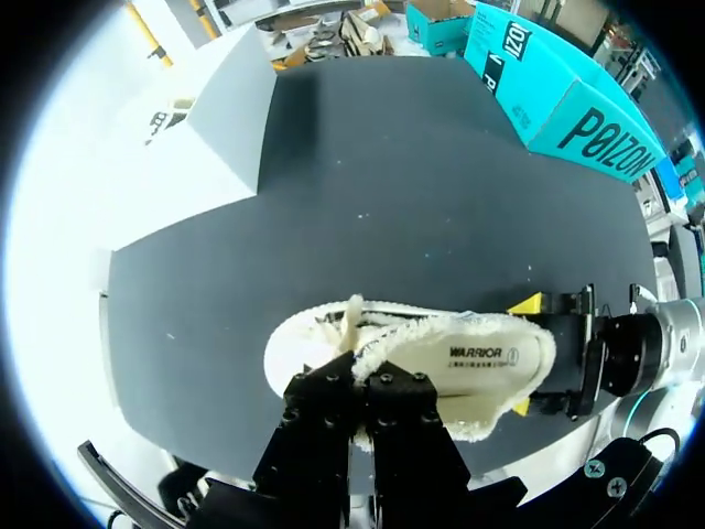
The distance from the camera to point [181, 255] is 0.248m.
As the crow flies, point [210, 194] to point [181, 255] is 0.099m.
Straight-line distance, point [449, 288] to point [193, 353]: 0.306m.
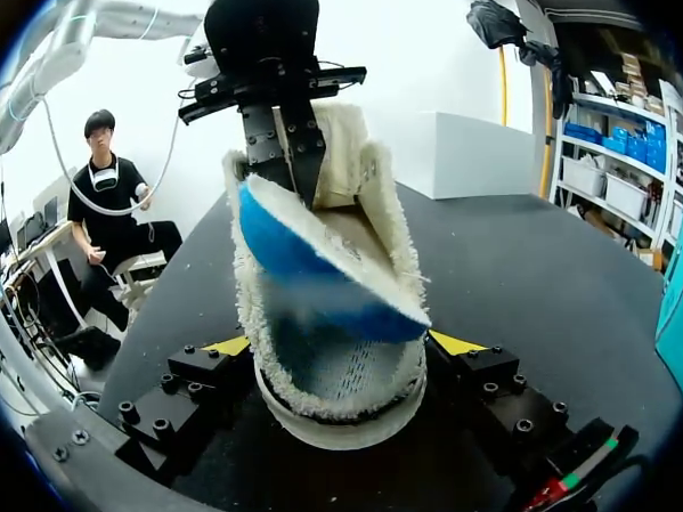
The distance from the camera to point [534, 382] is 0.085m.
As the crow flies, point [388, 202] to point [542, 205] is 0.445m.
Straight-line distance, point [439, 259] to point [534, 382]: 0.137m.
